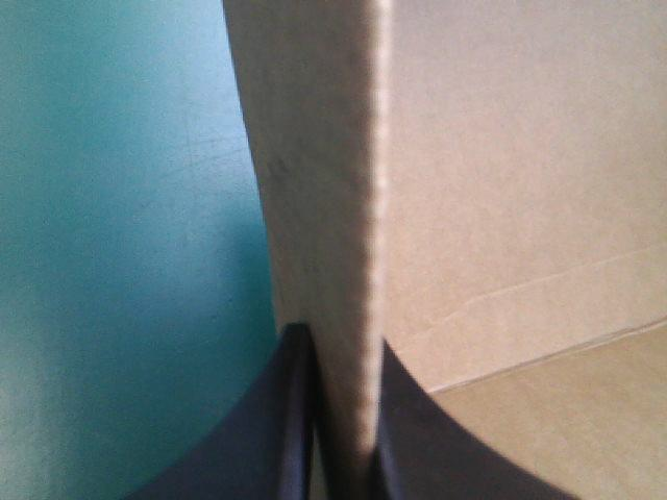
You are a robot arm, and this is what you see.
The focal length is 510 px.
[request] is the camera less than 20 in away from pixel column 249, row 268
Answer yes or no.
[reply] yes
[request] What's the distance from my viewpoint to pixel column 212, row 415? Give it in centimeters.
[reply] 31.0 cm
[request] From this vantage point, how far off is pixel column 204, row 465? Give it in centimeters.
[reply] 6.6 cm
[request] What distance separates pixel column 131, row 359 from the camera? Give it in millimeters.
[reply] 304 mm
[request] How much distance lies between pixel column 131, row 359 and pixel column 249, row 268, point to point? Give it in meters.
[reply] 0.086 m
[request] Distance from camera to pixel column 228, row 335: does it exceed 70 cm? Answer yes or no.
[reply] no
